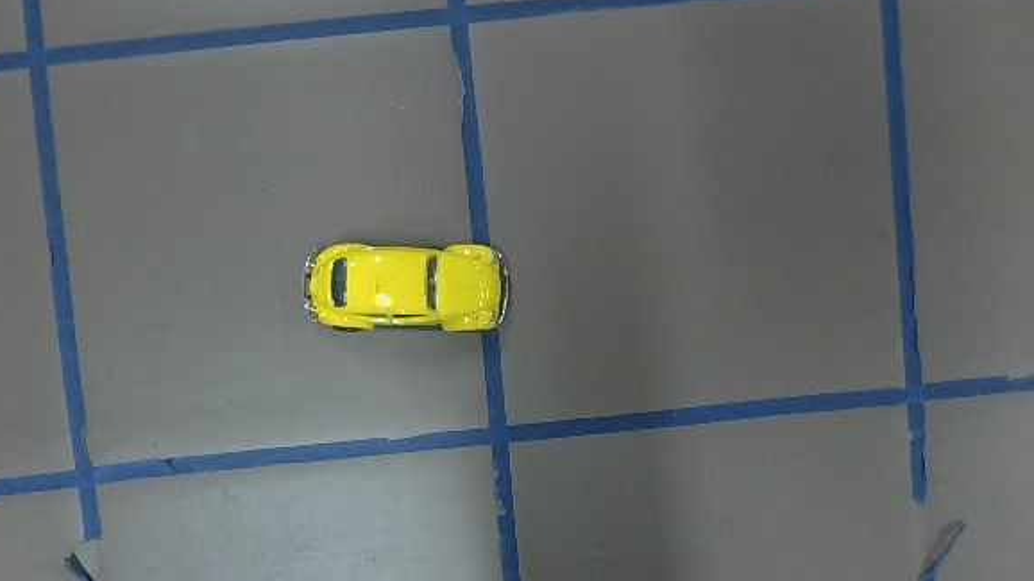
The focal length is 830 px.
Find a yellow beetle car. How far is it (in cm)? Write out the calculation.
Pixel: (360, 285)
Edge pixels: (305, 286), (508, 286)
Size in pixels = 508 - 305 = 203 px
True size: about 11.4 cm
Distance = focal length * true size / size in pixels = 830 * 11.4 / 203 = 46.6 cm
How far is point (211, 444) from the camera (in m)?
0.481
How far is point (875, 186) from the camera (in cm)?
47.4
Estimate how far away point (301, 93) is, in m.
0.471
